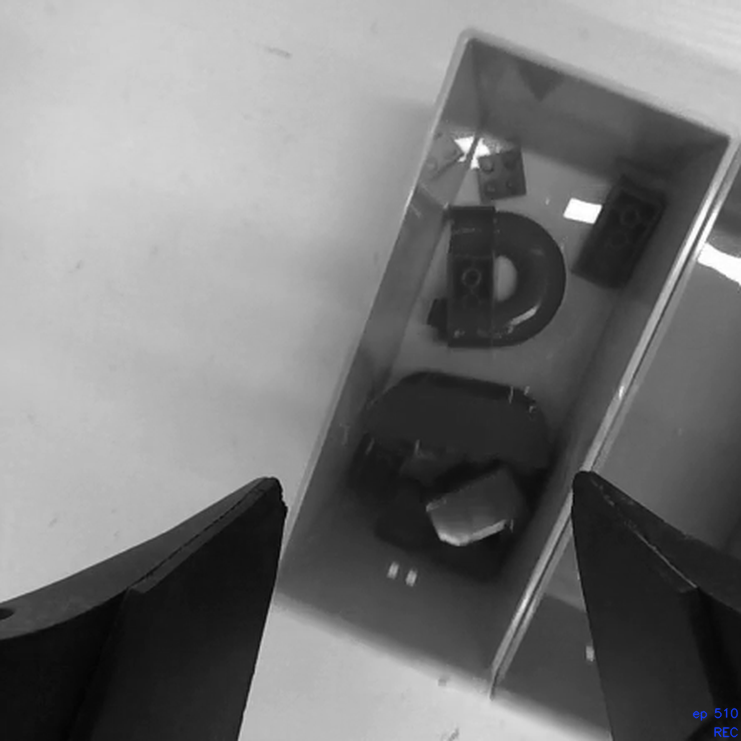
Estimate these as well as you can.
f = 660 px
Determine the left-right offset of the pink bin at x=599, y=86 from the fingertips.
About 4.3 cm to the right.
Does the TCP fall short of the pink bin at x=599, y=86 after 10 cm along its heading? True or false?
false
